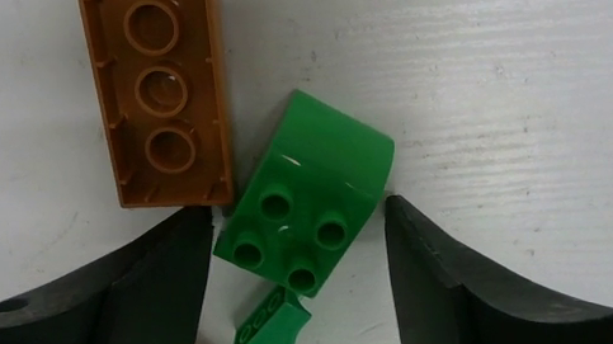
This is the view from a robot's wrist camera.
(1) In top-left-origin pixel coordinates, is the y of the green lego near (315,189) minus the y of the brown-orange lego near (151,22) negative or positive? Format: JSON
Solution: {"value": "positive"}
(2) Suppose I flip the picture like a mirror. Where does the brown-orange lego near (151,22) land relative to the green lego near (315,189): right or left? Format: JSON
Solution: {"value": "right"}
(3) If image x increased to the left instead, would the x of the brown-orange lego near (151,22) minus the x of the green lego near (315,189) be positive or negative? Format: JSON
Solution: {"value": "positive"}
